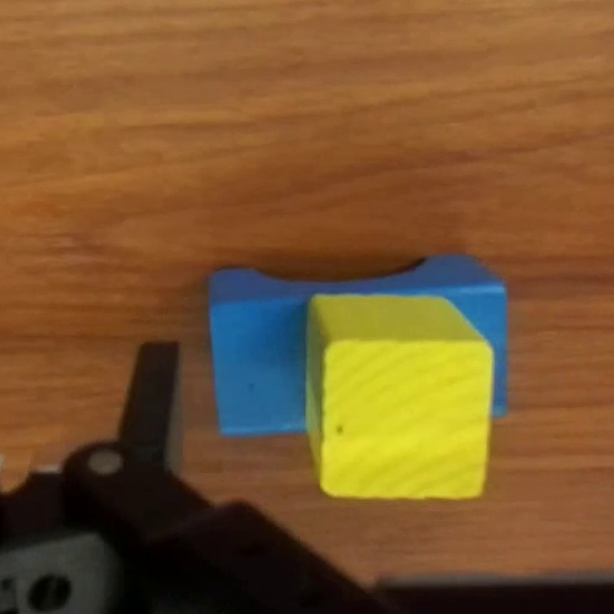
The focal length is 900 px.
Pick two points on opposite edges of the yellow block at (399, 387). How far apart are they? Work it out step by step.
Real span ~ 3.8 cm
Edge pixels: (399, 297), (399, 496)
Span in pixels = 496 - 297 = 199 px
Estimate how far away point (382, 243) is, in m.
0.208
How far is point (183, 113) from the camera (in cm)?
20.0
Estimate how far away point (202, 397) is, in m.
0.216
